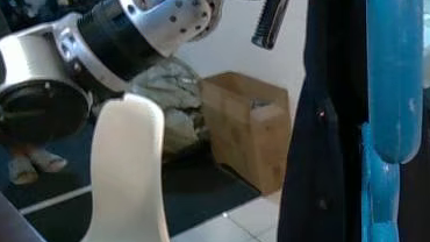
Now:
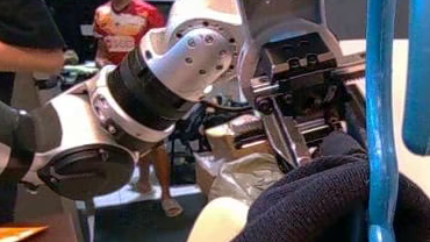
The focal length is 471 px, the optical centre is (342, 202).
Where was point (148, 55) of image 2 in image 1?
moved
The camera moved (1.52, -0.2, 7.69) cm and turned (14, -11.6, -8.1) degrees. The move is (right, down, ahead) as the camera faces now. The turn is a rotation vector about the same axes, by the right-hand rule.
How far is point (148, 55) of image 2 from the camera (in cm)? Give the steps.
Match in image 1: it moved, so can't triangulate
Depth ≈ 33.2 cm
